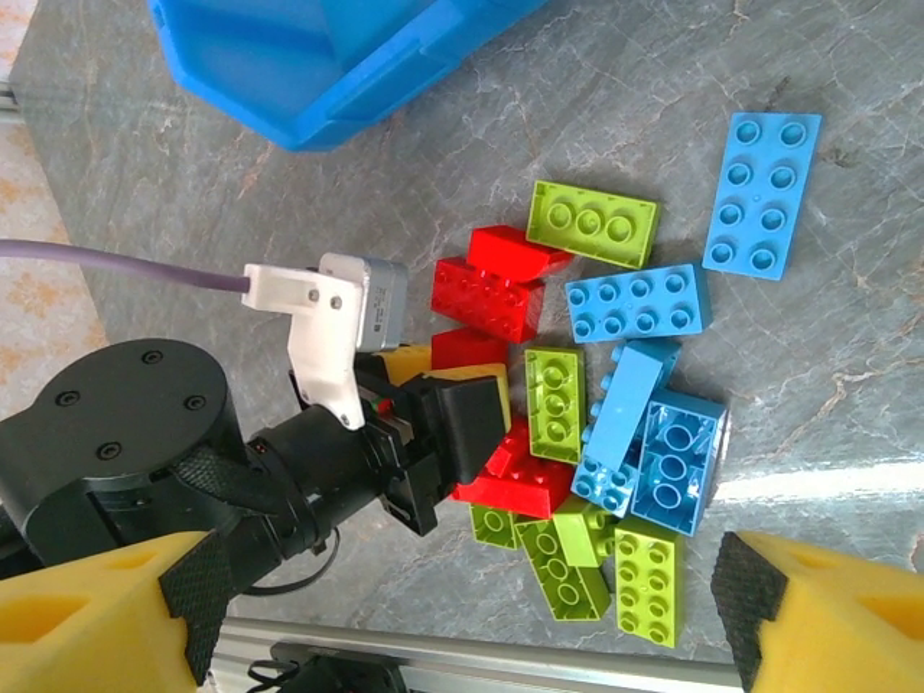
Prompt: Approaching the lime-green plastic brick at (604, 227) to sweep it over to the light blue lego at (771, 145): come at it from the right or left, in camera terms?
Response: left

Prompt: If the light blue lego at (771, 145) and the lime-green plastic brick at (604, 227) exchange spots in this image, where does the lime-green plastic brick at (604, 227) sit relative to the light blue lego at (771, 145), right or left?
Response: right

Prompt: If objects in the photo were listed from top to bottom, which of the lime green lego at (650, 571) or the lime-green plastic brick at (604, 227) would come earlier?
Response: the lime-green plastic brick

Prompt: If the camera had to face the lime green lego at (650, 571) squarely, which way would it rotate, left or right?
Response: right

Prompt: After applying np.flipud to the image, which would appear higher, the lime-green plastic brick at (604, 227) or the lime green lego at (650, 571)?
Response: the lime green lego

